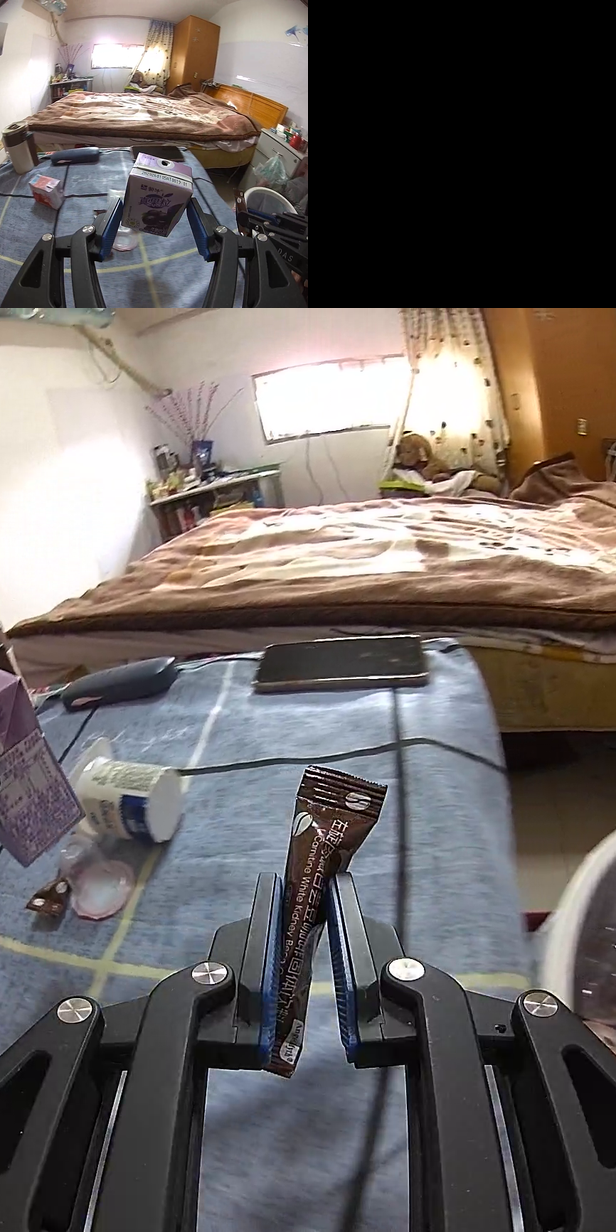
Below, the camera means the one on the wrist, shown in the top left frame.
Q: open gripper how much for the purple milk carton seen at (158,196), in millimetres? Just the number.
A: 48
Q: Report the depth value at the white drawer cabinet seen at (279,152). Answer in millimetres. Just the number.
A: 699
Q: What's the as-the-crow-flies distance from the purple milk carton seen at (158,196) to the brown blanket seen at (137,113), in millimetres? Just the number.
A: 1002
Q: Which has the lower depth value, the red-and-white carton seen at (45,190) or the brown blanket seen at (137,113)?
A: red-and-white carton
